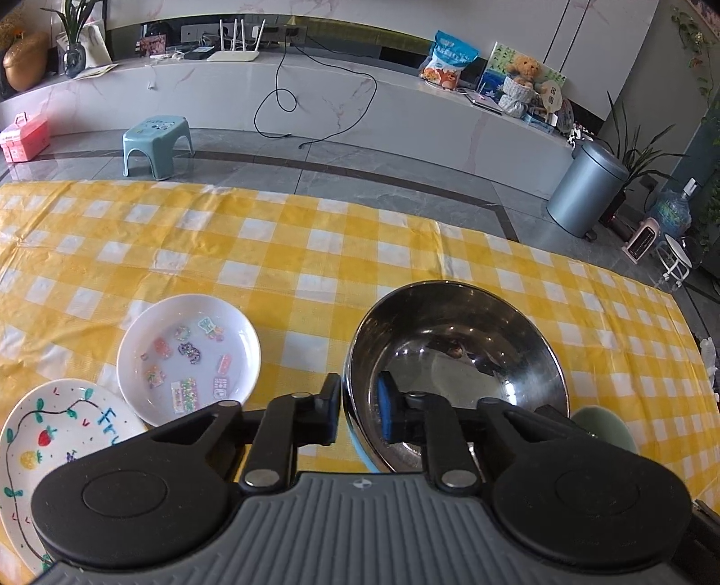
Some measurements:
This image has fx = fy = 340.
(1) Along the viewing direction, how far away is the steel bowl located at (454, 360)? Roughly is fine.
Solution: I'd say 18 cm.
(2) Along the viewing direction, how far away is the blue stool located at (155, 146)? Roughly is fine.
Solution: I'd say 81 cm.
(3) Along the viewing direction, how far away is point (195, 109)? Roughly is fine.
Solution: I'd say 105 cm.
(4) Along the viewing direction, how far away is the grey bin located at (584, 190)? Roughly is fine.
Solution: I'd say 110 cm.
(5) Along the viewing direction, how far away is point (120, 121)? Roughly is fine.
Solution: I'd say 102 cm.
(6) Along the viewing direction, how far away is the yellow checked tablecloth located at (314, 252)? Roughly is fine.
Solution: I'd say 28 cm.
